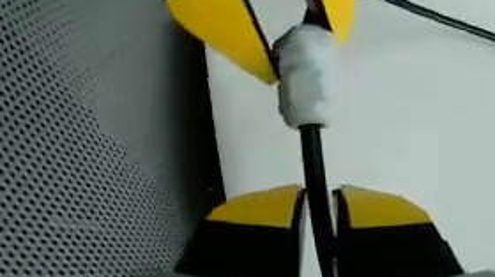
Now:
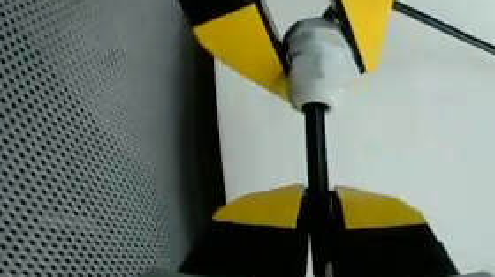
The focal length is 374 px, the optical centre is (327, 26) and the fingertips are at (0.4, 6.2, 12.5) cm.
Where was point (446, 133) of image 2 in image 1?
[442, 118]
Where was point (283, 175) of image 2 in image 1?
[278, 169]
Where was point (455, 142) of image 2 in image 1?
[451, 126]
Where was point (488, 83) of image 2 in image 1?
[484, 66]
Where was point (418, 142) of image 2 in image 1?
[413, 129]
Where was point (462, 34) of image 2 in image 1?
[454, 21]
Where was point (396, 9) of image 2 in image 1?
out of view
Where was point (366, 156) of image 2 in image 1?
[362, 146]
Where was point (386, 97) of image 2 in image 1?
[379, 85]
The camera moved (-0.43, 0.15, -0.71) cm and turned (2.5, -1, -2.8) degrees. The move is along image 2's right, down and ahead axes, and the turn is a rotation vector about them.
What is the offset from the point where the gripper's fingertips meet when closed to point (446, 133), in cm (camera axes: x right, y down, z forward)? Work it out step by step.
Same point in image 1: (442, 118)
Lens distortion: too large to triangulate
Estimated depth ≈ 23.8 cm
Right of the camera ≈ 8.1 cm
Down from the camera ≈ 7.3 cm
From the fingertips = (right, down, depth) − fingertips = (8.1, 7.3, 23.8) − (0.4, 6.2, 12.5) = (7.7, 1.1, 11.3) cm
Between the fingers? no
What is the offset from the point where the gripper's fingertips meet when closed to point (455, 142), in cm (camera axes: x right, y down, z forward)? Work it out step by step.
Same point in image 1: (451, 126)
Lens distortion: too large to triangulate
Estimated depth ≈ 23.6 cm
Right of the camera ≈ 8.7 cm
Down from the camera ≈ 7.9 cm
From the fingertips = (right, down, depth) − fingertips = (8.7, 7.9, 23.6) − (0.4, 6.2, 12.5) = (8.3, 1.7, 11.1) cm
Between the fingers? no
